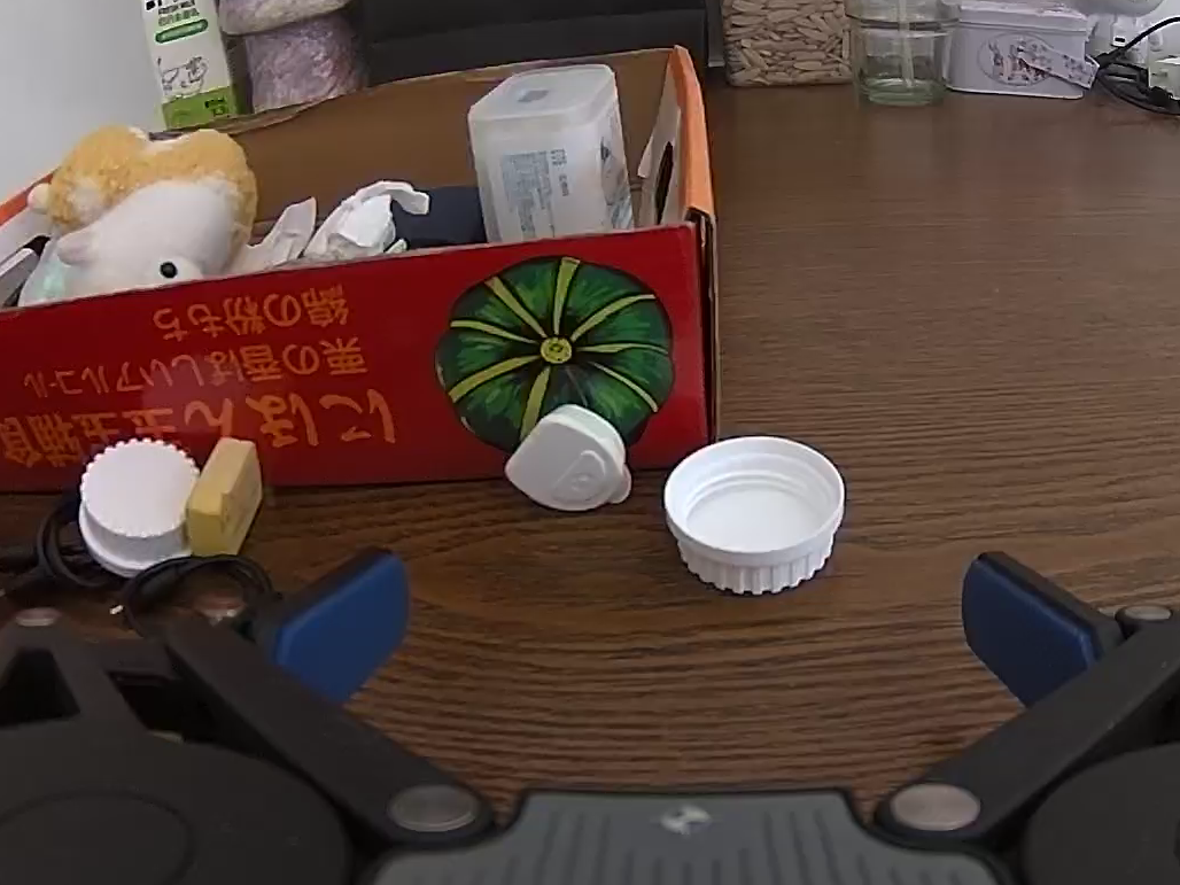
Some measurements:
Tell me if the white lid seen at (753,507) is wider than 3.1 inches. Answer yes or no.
no
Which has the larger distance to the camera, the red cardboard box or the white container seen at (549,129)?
Out of the red cardboard box and the white container seen at (549,129), the one further from the camera is the white container.
